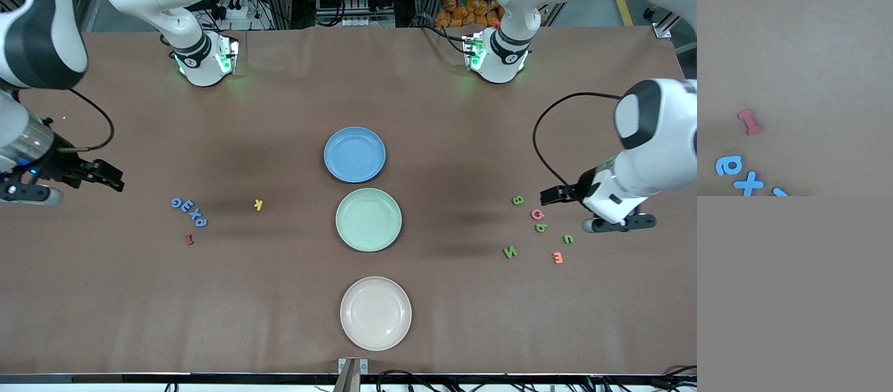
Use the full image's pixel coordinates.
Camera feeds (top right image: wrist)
Operator: How far back from the lens is the surface at (826, 175)? Give it in cm. Roughly is fine.
Robot: 49 centimeters
Operator: Looking at this photo, what's the depth of the surface at (858, 146)? Give it in cm. Roughly is fine.
Robot: 49 centimeters
Operator: depth of the surface at (859, 120)
Give it in cm. Roughly is fine.
Robot: 49 centimeters
Operator: Camera-to-surface at (809, 148) range? Give it in cm. Roughly is fine.
Robot: 49 centimeters
Operator: what depth is the surface at (735, 63) at
Give it in cm. Roughly is fine.
Robot: 48 centimeters
Operator: From the camera, how far is the surface at (865, 137)? Give it in cm. Roughly is fine.
Robot: 49 centimeters
Operator: Give the depth of the surface at (711, 141) relative to the camera. Give it in cm. Roughly is fine.
Robot: 48 centimeters
Operator: Distance from the surface at (809, 148) to the surface at (711, 141)? Give it in cm. Roughly is fine.
Robot: 13 centimeters
